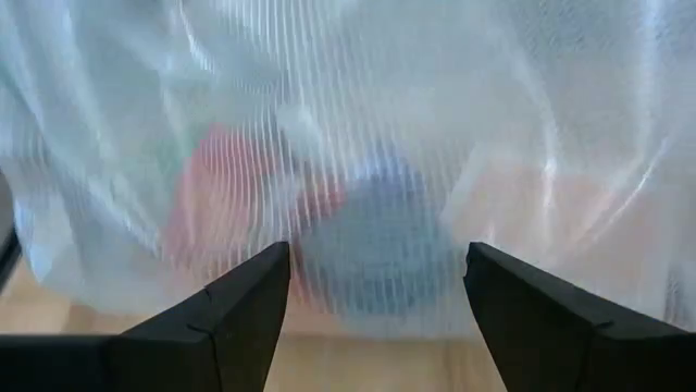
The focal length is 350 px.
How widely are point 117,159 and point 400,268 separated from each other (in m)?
0.12

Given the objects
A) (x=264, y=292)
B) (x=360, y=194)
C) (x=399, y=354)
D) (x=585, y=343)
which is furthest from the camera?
(x=399, y=354)

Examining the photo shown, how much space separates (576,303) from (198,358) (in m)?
0.07

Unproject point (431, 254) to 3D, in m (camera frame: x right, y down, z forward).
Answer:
(0.031, 0.021, 0.130)

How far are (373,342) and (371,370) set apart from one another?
0.01 meters

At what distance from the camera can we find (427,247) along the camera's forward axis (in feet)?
0.42

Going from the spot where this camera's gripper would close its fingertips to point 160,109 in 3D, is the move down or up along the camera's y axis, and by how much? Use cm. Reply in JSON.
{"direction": "up", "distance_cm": 5.4}

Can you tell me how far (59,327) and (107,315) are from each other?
3.0 centimetres

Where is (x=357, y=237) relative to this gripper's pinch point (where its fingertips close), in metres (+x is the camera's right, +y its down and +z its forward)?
(-0.006, -0.004, 0.018)

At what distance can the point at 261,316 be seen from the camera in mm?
78

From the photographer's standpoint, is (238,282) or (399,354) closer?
(238,282)

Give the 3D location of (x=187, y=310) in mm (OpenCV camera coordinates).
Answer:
(-29, 21, 64)

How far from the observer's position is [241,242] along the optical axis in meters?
0.13

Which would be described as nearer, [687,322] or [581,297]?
[581,297]

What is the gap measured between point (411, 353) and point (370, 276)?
0.06 meters

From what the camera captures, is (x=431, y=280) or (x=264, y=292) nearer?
(x=264, y=292)

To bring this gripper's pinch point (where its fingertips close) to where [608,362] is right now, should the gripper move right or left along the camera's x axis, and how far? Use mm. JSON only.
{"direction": "right", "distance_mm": 31}

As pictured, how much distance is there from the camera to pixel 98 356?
1.37 inches

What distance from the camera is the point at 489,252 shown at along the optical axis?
0.09m

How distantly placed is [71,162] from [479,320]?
0.537ft

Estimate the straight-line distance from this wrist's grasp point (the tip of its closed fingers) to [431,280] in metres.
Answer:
0.03

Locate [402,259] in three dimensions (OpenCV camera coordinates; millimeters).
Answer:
(21, 23, 129)

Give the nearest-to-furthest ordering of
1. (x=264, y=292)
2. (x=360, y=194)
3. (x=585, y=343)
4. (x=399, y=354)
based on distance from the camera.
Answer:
(x=585, y=343) < (x=264, y=292) < (x=360, y=194) < (x=399, y=354)

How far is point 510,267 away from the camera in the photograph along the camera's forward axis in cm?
8.4

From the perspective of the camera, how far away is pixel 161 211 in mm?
140

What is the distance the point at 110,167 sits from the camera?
5.67 inches

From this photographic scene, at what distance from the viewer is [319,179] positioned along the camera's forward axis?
4.94 inches
